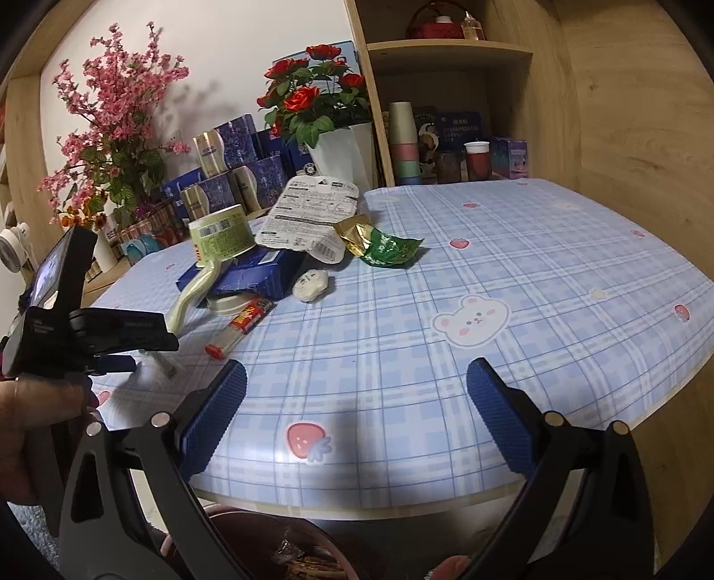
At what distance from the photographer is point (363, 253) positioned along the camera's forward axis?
0.320 m

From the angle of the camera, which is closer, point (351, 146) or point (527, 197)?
point (527, 197)

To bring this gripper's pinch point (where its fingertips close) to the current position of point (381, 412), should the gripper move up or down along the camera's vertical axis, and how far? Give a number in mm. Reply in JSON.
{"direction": "down", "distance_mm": 40}

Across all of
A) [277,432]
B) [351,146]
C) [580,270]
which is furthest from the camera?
[351,146]

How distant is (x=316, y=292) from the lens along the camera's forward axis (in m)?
0.267

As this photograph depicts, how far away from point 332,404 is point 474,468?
9.6 centimetres

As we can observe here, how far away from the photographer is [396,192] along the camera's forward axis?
0.568 m

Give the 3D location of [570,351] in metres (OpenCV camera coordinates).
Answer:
(0.153, 0.047, 0.150)

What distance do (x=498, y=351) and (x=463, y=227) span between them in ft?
0.763

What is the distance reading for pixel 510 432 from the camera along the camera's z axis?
0.069 metres

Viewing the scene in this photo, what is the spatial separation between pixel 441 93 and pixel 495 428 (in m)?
0.970

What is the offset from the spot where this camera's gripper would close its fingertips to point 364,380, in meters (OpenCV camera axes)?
(0.004, 0.027, 0.049)

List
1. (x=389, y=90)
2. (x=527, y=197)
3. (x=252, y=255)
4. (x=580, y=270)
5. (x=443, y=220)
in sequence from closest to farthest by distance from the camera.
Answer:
(x=580, y=270), (x=252, y=255), (x=443, y=220), (x=527, y=197), (x=389, y=90)

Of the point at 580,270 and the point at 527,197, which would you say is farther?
the point at 527,197

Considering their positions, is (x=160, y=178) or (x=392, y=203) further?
(x=160, y=178)

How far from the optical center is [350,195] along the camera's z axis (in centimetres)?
37.6

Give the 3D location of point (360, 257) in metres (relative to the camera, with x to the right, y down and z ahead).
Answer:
(0.003, -0.035, 0.326)

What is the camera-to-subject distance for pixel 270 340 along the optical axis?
232 mm

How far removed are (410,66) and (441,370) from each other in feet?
2.672

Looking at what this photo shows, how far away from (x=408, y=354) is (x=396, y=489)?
9.5cm

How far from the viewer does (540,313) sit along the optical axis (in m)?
0.190

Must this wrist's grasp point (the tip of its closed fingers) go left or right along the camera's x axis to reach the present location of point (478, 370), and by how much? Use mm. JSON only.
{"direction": "right", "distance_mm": 48}

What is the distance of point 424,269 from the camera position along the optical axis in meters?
0.282

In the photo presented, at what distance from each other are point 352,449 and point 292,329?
13.0 centimetres

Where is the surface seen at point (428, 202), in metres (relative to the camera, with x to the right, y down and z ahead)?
(0.130, -0.154, 0.478)

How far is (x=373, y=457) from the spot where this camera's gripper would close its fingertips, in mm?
59

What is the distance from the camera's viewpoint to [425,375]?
0.171 m
